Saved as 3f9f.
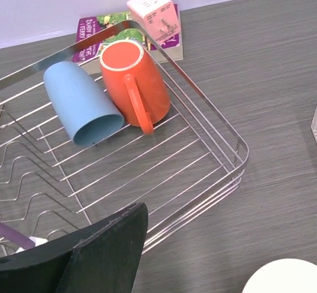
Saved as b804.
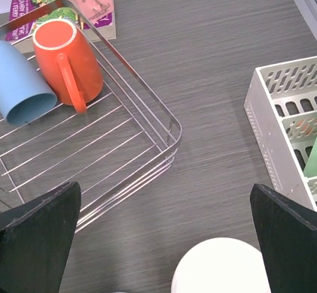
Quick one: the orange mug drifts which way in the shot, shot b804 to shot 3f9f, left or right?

Right.

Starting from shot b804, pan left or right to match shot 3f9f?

Left.

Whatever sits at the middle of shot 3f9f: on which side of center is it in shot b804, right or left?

Left.

